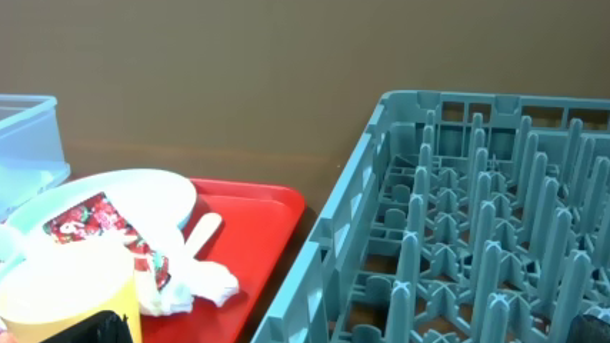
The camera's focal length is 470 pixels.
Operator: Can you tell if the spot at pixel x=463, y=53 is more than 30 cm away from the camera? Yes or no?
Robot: Yes.
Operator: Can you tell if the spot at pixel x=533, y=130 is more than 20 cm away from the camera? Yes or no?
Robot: Yes.
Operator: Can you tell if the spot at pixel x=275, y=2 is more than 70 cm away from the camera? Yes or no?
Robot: No.
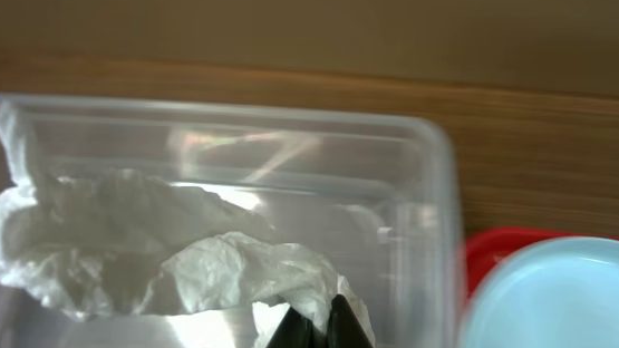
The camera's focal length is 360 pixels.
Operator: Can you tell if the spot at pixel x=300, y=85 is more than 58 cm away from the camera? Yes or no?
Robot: No.
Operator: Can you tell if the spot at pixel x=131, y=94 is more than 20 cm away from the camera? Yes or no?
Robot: Yes.
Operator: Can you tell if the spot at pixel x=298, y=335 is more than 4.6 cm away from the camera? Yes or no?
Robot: Yes.
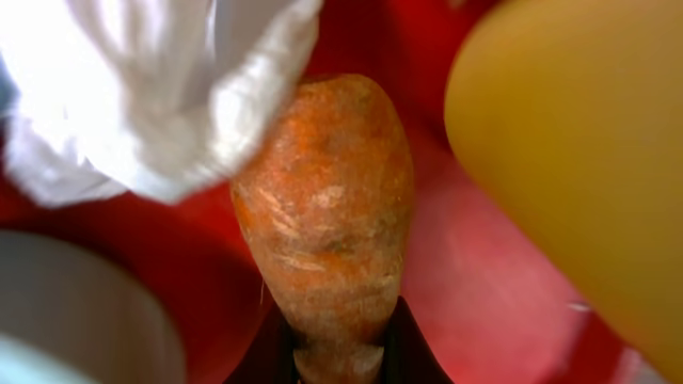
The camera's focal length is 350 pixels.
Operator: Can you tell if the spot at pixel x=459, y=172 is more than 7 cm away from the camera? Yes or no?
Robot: Yes.
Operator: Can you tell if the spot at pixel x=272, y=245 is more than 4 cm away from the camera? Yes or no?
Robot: Yes.
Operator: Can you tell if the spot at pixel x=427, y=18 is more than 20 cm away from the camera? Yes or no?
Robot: No.
